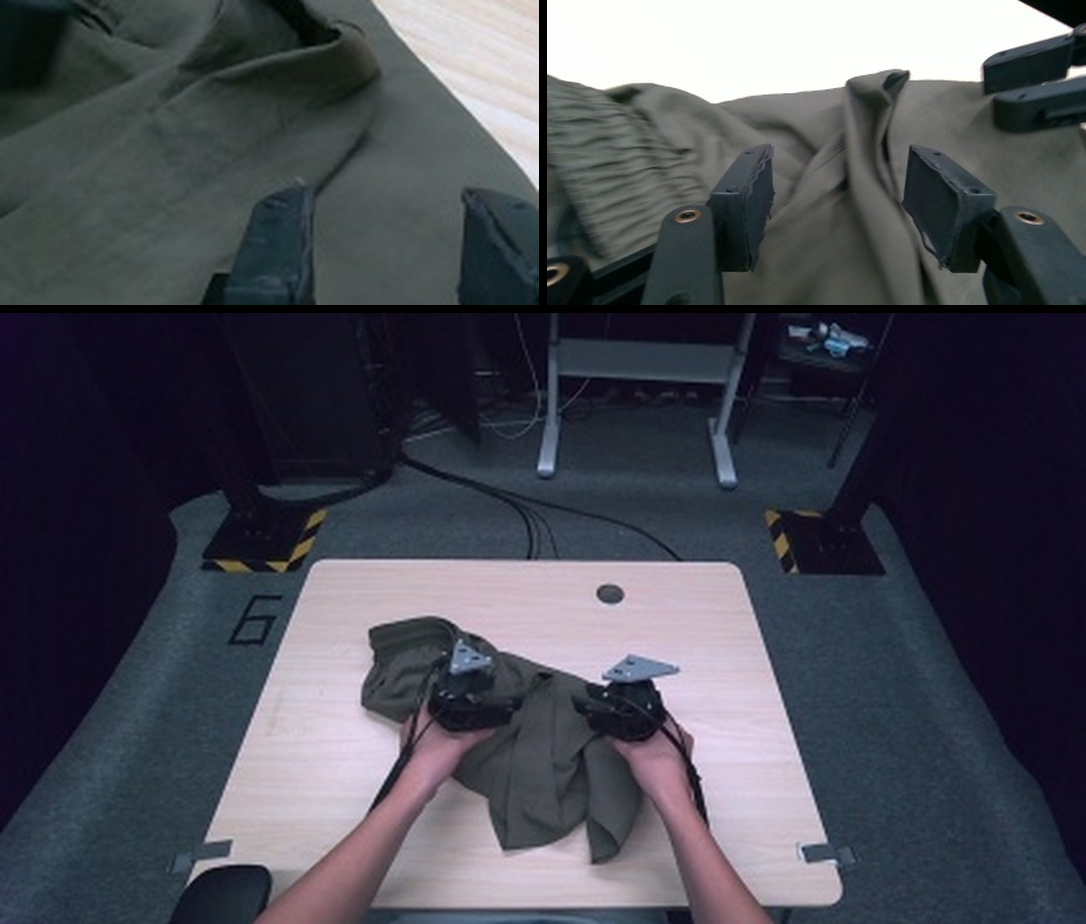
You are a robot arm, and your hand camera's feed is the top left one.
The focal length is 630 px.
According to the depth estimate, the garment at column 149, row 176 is 17.5 cm from the camera.
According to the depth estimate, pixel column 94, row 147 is 18.4 cm from the camera.
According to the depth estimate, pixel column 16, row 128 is 19.8 cm from the camera.
